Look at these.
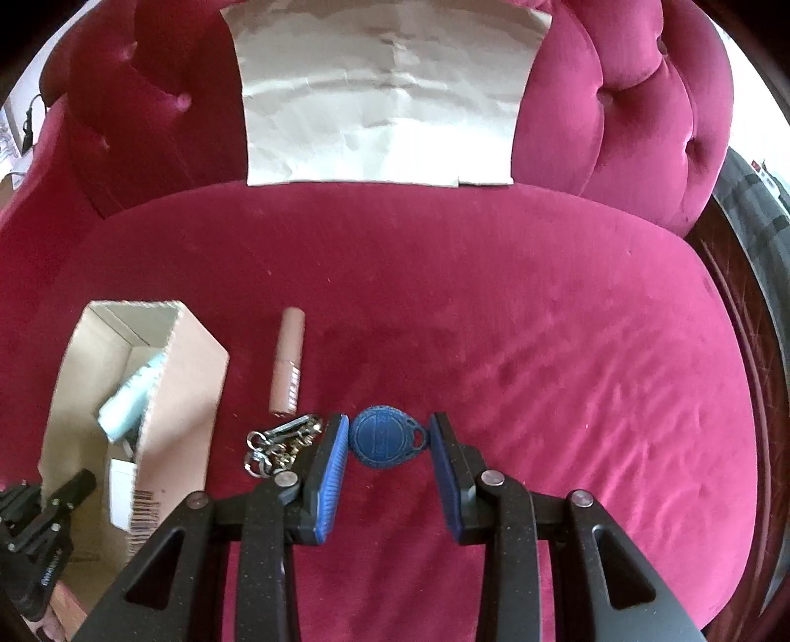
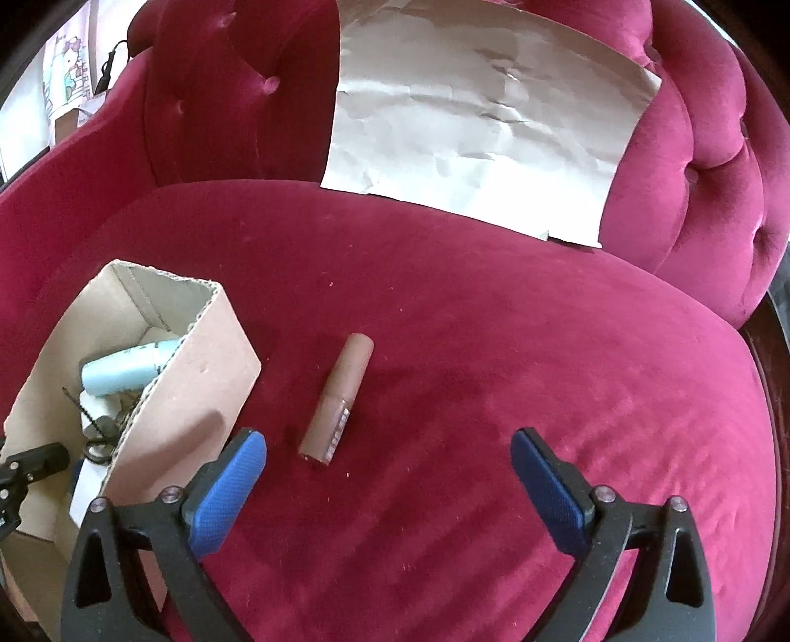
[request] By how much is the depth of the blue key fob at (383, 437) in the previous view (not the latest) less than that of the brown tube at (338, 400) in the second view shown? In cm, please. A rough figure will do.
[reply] 3 cm
